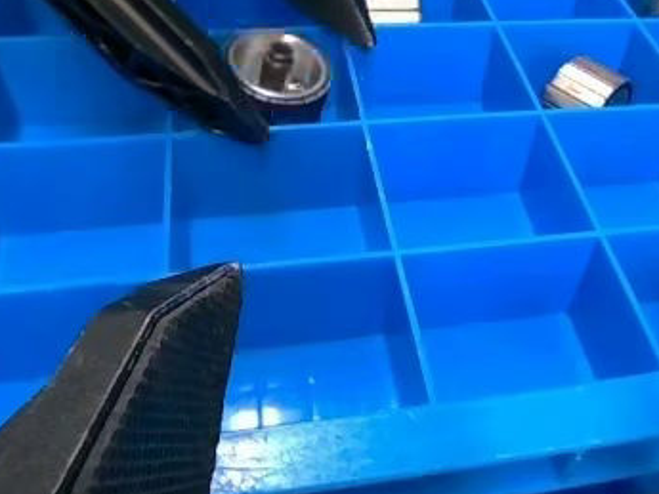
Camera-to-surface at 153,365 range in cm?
7.5 centimetres
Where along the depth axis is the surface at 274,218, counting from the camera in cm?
22.8 centimetres
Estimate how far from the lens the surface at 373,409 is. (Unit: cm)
19.4 centimetres
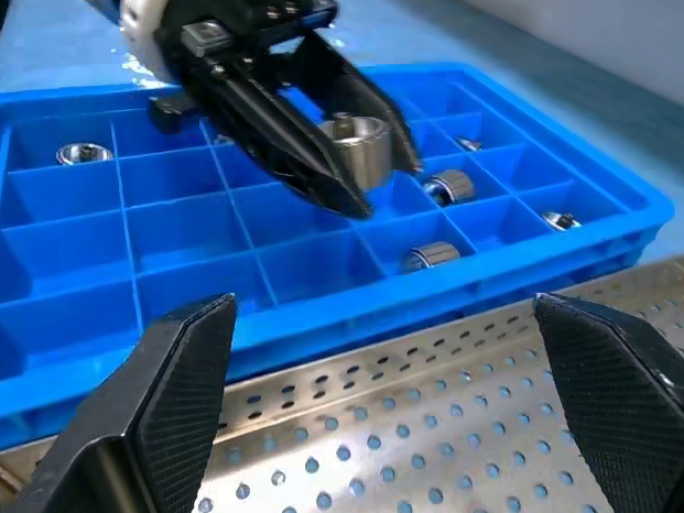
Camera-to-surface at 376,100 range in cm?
18.1 centimetres
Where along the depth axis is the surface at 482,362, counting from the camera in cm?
22.3 centimetres
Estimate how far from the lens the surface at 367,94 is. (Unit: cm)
18.3 centimetres
